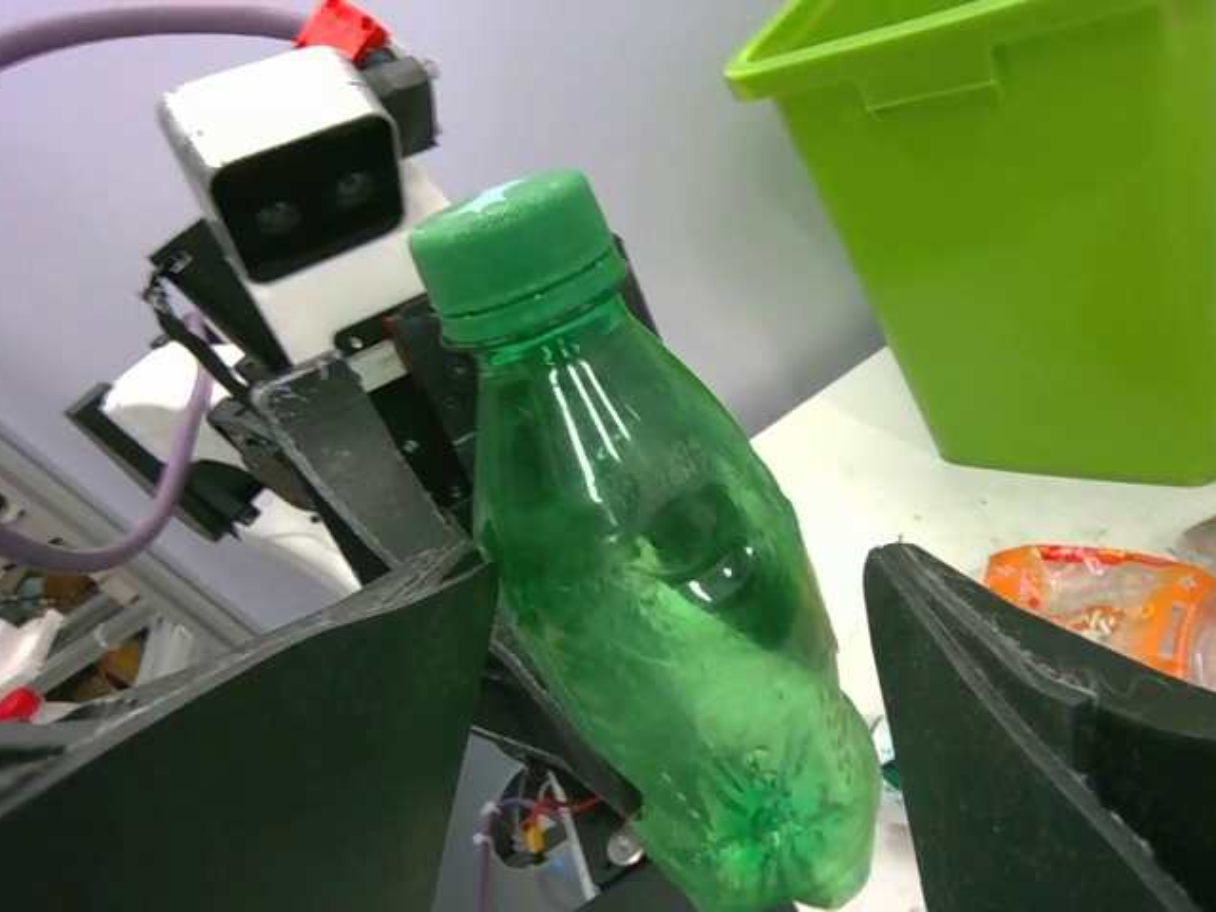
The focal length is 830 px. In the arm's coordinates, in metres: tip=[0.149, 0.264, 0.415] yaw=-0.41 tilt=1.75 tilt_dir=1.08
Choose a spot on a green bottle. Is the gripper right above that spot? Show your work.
Green bottle: at (631, 521)
Where the gripper would land: (678, 555)
Error right in the image ≈ 0.004 m
Error up in the image ≈ -0.015 m, ignoring height (the point only appears above the landing spot because of the viewpoint)
Image right, in the arm's axes = (cos(yaw), sin(yaw)) = (cos(-0.41), sin(-0.41)) = (0.917, -0.399)
Image up, in the arm's axes = (-sin(yaw), cos(yaw)) = (0.399, 0.917)
Move = error right × image right + error up × image up = 0.004 × (0.917, -0.399) + (-0.015) × (0.399, 0.917) = (-0.002, -0.015) m
New position = tip + move = (0.149, 0.264) + (-0.002, -0.015) = (0.147, 0.249) m
Distance to move = √((-0.002)² + (-0.015)²) = 0.015 m
Lined up (within 0.02 m)? 0.015 < 0.02, so yes
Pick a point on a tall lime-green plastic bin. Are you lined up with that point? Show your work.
Tall lime-green plastic bin: at (1040, 137)
Where the gripper would land: (678, 555)
Error right in the image ≈ 0.155 m
Error up in the image ≈ 0.354 m
Image right, in the arm's axes = (cos(yaw), sin(yaw)) = (cos(-0.41), sin(-0.41)) = (0.917, -0.399)
Image up, in the arm's axes = (-sin(yaw), cos(yaw)) = (0.399, 0.917)
Move = error right × image right + error up × image up = 0.155 × (0.917, -0.399) + 0.354 × (0.399, 0.917) = (0.283, 0.263) m
New position = tip + move = (0.149, 0.264) + (0.283, 0.263) = (0.432, 0.527) m
Distance to move = √(0.283² + 0.263²) = 0.386 m
Lined up (within 0.02 m)? 0.386 ≥ 0.02, so no
